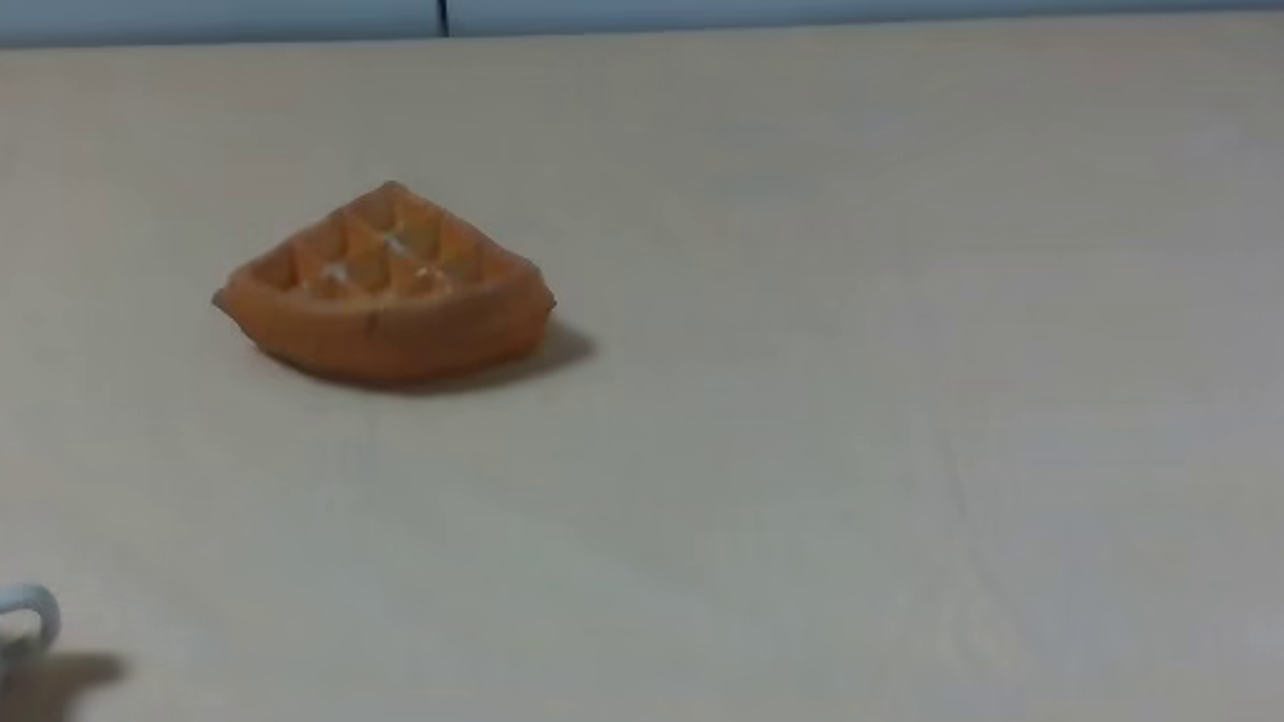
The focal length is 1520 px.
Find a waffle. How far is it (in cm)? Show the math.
Pixel: (389, 292)
Endpoints: (287, 239), (495, 365)
Apparent size = sqrt((495 - 287)**2 + (365 - 239)**2) = 243 px
Actual size ~ 8.2 cm
Depth = focal length * actual size / apparent size = 1520 * 8.2 / 243 = 51.3 cm
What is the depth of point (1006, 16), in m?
0.686
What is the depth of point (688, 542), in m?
0.479
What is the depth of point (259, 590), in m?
0.469
